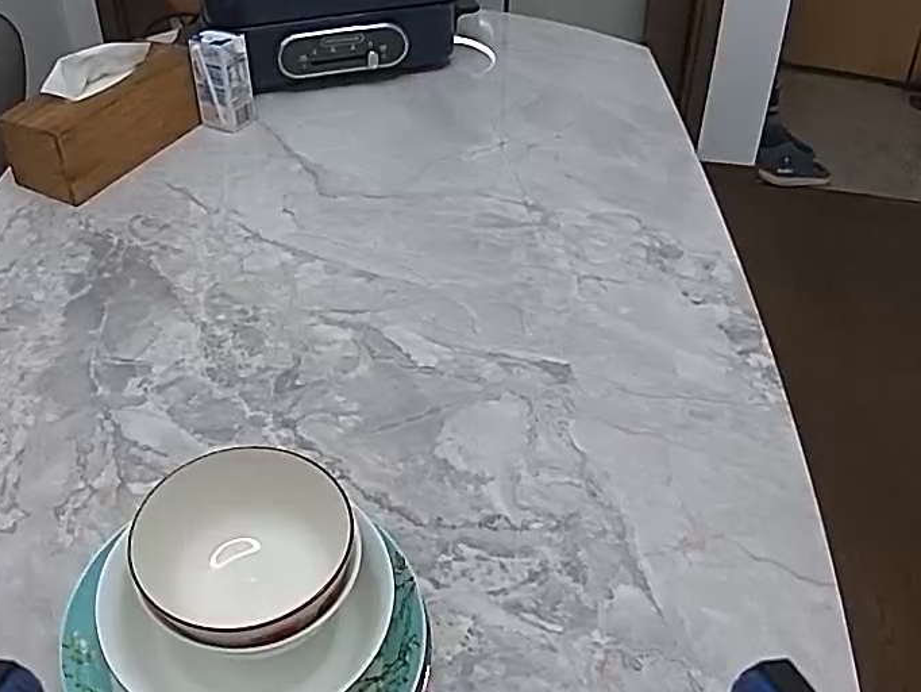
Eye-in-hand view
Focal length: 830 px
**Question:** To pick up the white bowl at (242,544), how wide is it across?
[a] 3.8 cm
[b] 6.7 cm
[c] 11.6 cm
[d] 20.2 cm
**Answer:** c

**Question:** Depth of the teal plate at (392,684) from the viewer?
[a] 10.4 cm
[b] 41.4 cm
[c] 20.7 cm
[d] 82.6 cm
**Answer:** b

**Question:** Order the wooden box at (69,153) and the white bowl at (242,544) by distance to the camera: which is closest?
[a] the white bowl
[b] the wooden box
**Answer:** a

